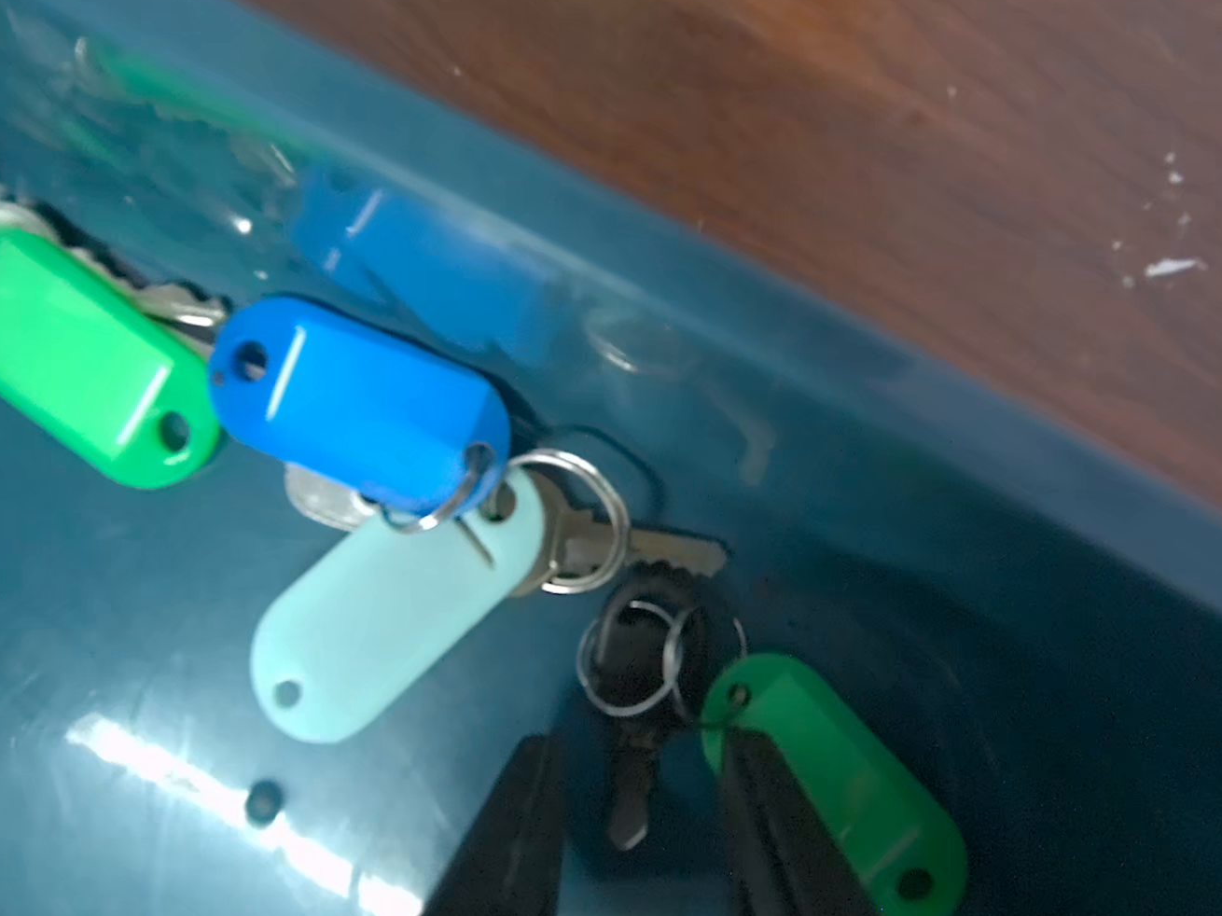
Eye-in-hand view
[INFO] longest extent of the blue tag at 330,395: 46 millimetres.
